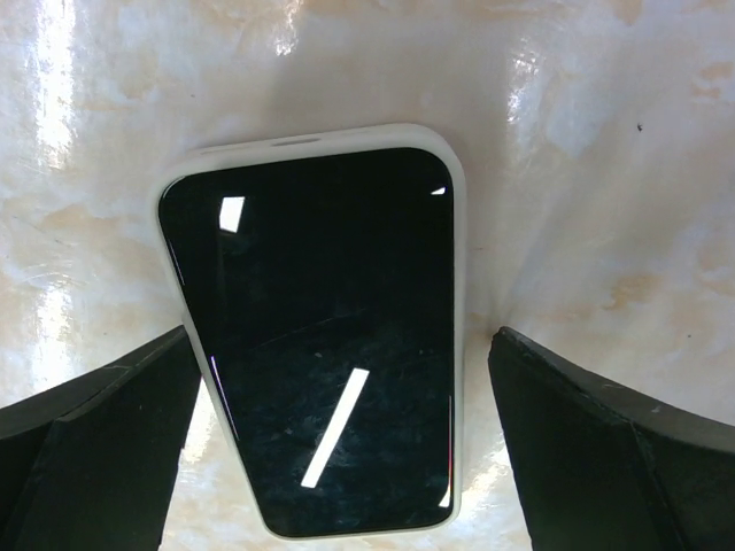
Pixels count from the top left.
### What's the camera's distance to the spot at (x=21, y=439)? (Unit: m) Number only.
0.065

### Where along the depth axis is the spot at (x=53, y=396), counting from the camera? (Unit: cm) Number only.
8.7

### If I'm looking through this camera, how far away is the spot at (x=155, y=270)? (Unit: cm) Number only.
13.8

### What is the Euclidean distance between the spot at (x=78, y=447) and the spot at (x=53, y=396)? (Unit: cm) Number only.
1.5

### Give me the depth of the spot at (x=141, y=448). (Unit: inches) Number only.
4.0

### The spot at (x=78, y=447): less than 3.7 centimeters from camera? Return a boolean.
False

